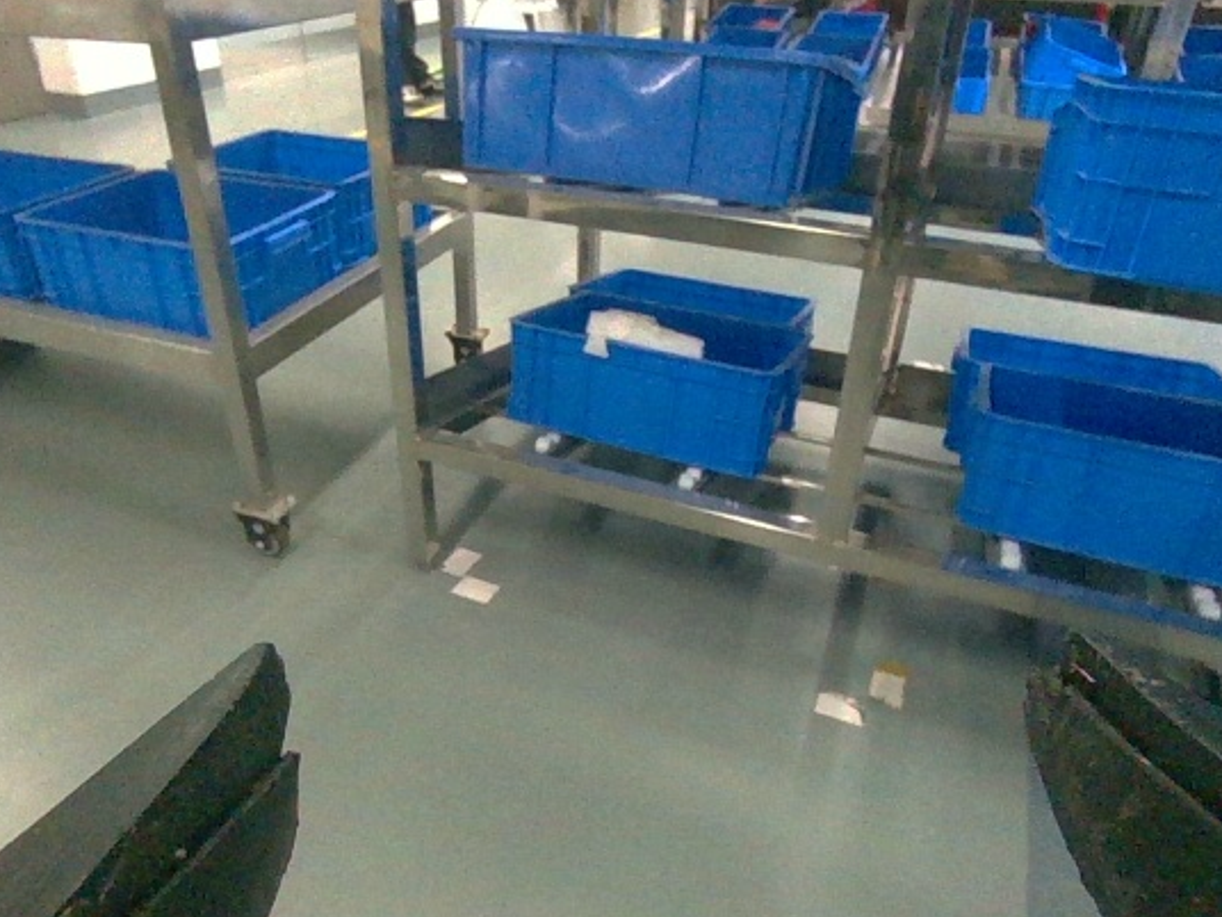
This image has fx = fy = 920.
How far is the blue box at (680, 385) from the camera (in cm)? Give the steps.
Physical size ≈ 42.3 cm
Edge pixels: (512, 352), (785, 406)
Size in the image = √((785 − 512)² + (406 − 352)²) = 278 px
Distance from the camera = focal length × physical size ÷ size in the image = 920 × 42.3 ÷ 278 = 140.0 cm
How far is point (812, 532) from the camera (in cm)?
122.7
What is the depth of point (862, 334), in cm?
106.1
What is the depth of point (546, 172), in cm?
119.2
